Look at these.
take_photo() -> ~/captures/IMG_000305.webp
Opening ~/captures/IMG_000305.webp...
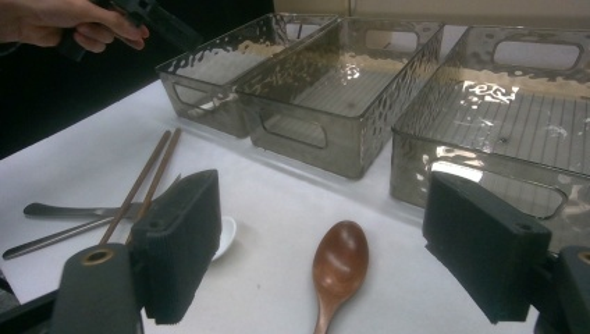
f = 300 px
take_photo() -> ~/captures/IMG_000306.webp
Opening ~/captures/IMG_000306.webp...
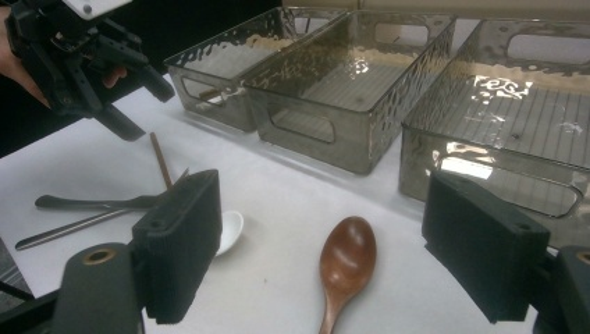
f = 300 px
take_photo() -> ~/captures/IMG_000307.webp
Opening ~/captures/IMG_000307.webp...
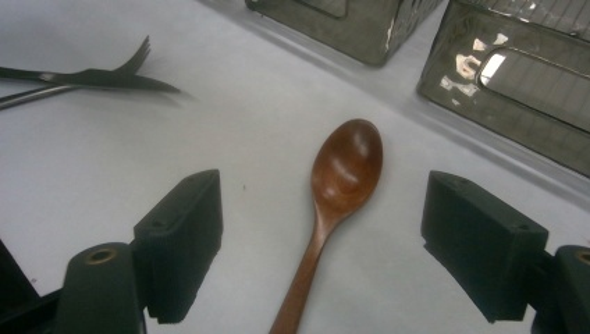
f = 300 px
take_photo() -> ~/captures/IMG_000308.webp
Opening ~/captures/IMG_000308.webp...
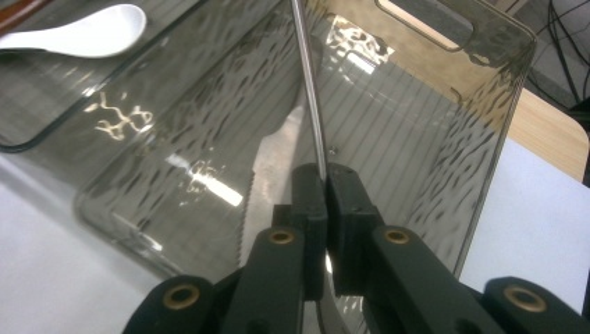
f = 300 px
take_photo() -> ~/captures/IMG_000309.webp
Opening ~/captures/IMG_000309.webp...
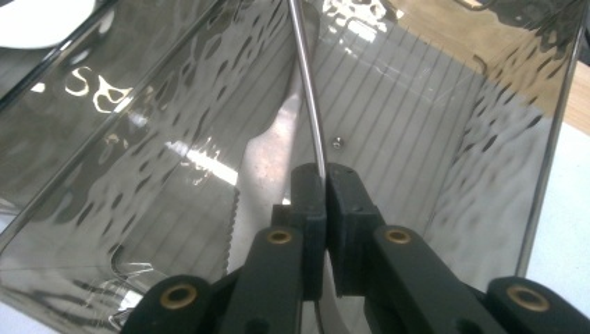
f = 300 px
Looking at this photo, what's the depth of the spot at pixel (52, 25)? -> 0.17 meters
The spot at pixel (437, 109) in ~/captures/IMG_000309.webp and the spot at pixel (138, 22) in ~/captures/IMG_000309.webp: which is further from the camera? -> the spot at pixel (437, 109) in ~/captures/IMG_000309.webp
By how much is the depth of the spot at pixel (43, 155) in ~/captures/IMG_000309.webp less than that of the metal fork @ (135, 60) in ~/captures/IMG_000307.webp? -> 0.14 meters
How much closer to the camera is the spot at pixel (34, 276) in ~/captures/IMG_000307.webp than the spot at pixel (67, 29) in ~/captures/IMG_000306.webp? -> 0.06 meters
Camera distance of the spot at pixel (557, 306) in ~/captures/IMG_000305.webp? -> 0.06 meters
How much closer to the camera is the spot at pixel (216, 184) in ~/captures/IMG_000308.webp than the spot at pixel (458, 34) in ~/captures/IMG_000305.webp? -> 0.21 meters
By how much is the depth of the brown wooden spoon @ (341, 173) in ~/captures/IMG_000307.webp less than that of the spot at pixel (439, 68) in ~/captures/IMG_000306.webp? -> 0.21 meters
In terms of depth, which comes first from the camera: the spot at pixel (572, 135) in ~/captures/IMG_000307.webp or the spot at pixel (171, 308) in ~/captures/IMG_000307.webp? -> the spot at pixel (171, 308) in ~/captures/IMG_000307.webp
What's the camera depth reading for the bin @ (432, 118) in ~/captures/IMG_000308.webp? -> 0.26 meters
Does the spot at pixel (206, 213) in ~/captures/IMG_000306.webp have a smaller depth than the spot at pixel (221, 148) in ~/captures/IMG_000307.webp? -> yes
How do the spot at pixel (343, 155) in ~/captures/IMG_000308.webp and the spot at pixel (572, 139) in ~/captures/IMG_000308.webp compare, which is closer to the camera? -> the spot at pixel (343, 155) in ~/captures/IMG_000308.webp
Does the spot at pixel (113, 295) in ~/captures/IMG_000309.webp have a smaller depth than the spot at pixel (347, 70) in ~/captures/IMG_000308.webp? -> yes
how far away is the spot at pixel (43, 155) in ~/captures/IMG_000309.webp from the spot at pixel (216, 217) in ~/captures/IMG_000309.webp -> 0.08 meters
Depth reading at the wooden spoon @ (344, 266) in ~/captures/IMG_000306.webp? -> 0.22 meters
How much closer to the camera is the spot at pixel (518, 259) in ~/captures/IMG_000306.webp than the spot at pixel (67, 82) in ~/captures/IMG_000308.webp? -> 0.15 meters
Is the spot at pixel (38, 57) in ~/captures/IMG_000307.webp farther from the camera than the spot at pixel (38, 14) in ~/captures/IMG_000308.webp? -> yes
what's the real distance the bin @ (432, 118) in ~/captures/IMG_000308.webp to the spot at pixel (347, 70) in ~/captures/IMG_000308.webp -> 0.08 meters
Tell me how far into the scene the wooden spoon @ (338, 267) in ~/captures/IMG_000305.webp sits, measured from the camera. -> 0.22 meters
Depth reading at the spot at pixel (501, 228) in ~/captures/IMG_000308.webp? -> 0.24 meters
